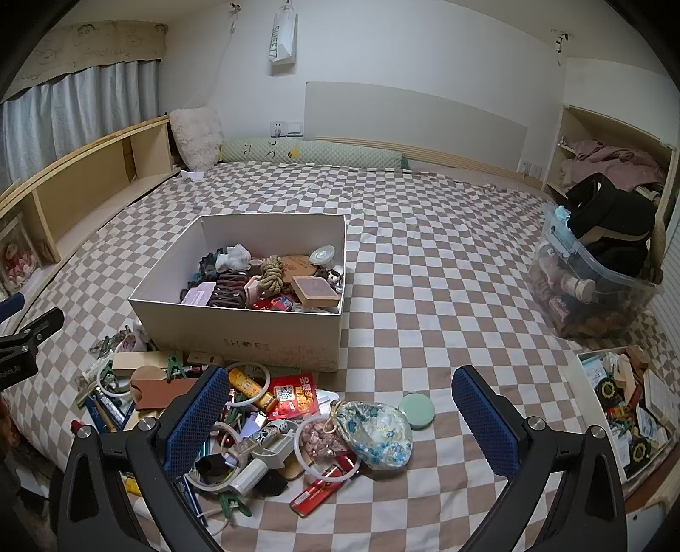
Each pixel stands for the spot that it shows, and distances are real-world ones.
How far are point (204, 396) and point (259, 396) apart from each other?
231 mm

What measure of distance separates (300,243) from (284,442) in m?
0.377

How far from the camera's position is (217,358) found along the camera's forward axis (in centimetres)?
34.0

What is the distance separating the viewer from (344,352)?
0.387 m

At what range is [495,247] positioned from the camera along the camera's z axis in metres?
0.648

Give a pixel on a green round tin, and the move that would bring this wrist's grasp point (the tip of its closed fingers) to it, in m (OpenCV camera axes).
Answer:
(417, 410), offset (0.095, 0.116, 0.176)

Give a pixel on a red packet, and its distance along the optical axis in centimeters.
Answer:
(296, 395), 31.6 centimeters

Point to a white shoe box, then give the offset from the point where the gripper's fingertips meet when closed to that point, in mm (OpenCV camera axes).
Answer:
(238, 327), offset (-128, 7, 173)

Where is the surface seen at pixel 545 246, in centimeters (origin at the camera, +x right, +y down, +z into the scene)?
(47.8, -10.8, 47.8)

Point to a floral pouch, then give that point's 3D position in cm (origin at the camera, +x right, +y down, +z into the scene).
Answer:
(376,433), at (3.9, 16.2, 26.9)

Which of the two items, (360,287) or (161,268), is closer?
(161,268)

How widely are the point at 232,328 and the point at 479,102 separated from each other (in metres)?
1.418

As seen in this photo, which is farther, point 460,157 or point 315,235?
point 460,157

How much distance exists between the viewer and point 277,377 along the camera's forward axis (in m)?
0.334

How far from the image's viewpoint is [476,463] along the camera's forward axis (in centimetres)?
24.7

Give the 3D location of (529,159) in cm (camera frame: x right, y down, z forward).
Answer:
(105.4, -75.2, 105.8)

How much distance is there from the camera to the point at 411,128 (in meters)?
1.072

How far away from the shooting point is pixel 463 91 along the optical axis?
0.892m

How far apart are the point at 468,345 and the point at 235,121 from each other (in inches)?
55.71

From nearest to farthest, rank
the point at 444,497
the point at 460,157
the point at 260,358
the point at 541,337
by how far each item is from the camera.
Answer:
the point at 444,497, the point at 260,358, the point at 541,337, the point at 460,157

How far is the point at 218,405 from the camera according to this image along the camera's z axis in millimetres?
94
